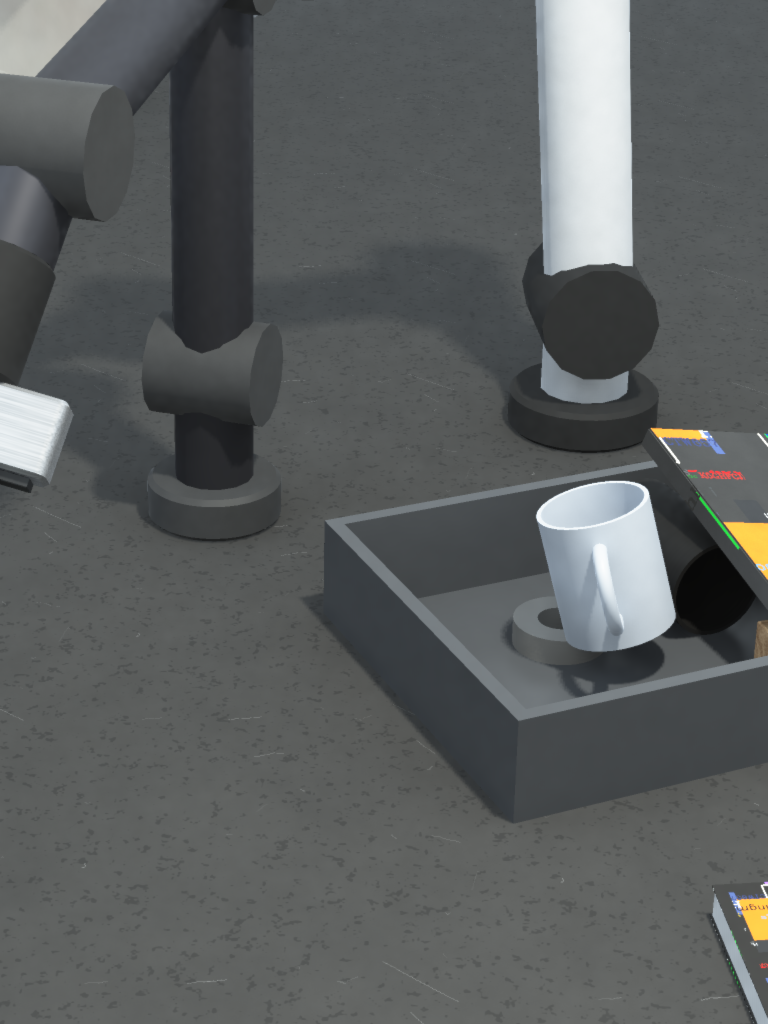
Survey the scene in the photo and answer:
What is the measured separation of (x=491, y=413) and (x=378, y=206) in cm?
54.6

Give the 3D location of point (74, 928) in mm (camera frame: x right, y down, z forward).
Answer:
(-180, 243, 1437)

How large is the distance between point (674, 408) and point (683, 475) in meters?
0.400

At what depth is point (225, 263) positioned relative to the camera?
181.2 cm

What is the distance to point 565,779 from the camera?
1548mm

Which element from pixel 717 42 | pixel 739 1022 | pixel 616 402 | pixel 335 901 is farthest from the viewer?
pixel 717 42

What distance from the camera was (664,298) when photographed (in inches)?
93.49

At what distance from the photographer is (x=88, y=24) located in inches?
60.83

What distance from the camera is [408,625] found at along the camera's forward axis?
164.7 cm

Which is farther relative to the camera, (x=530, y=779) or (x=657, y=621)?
(x=657, y=621)

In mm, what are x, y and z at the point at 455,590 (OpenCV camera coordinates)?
(53, 58, 1818)

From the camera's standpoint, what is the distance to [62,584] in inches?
71.68

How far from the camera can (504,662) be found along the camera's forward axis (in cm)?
172.3

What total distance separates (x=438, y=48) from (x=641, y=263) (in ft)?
2.631

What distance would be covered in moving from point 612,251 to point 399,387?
259 mm

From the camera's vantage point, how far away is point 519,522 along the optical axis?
181.7 cm

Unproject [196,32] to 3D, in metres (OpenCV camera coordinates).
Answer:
(-0.124, -0.317, 1.631)

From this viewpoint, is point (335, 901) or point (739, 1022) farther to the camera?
point (335, 901)

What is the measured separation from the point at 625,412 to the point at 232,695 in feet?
1.690

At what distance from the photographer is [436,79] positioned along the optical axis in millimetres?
3033

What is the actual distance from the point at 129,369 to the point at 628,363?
457 millimetres

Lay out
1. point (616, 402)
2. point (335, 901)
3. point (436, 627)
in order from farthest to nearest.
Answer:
point (616, 402), point (436, 627), point (335, 901)

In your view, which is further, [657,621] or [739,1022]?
[657,621]
